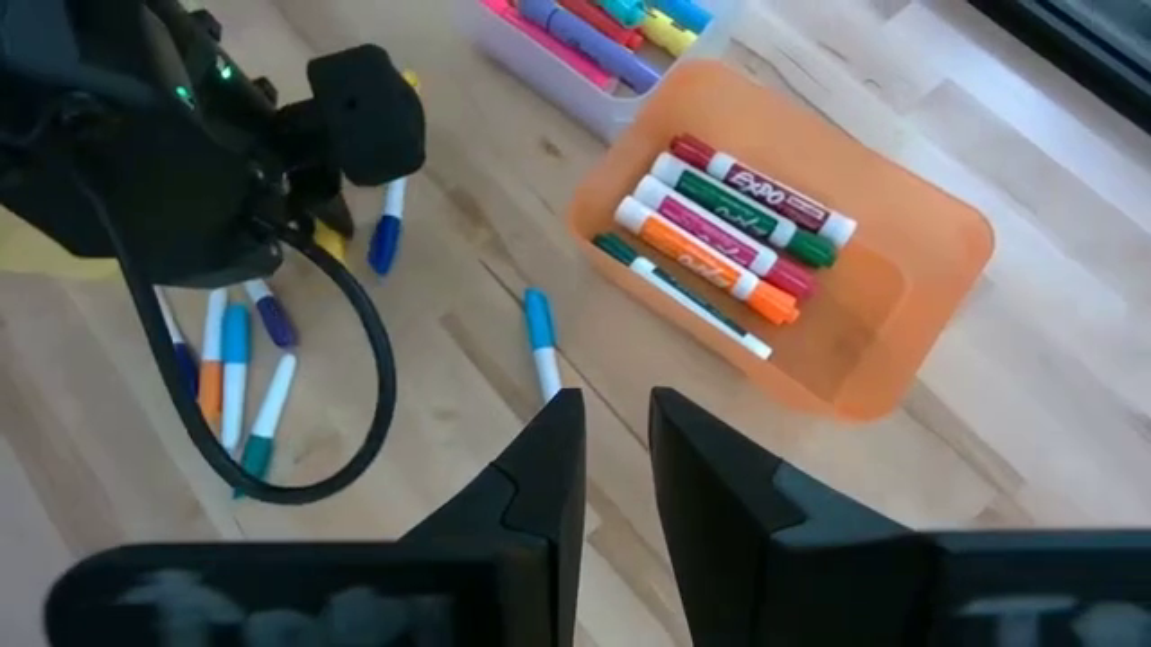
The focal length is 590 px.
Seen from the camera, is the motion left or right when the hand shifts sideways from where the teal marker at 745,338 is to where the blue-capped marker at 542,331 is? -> Left.
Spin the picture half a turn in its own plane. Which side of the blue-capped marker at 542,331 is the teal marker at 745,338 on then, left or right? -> Left.
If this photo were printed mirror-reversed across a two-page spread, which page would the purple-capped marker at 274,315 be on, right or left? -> Right.
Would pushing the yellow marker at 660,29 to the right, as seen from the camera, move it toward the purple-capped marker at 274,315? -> No.
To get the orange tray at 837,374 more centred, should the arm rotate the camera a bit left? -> No.
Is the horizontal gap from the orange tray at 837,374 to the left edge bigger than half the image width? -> Yes.
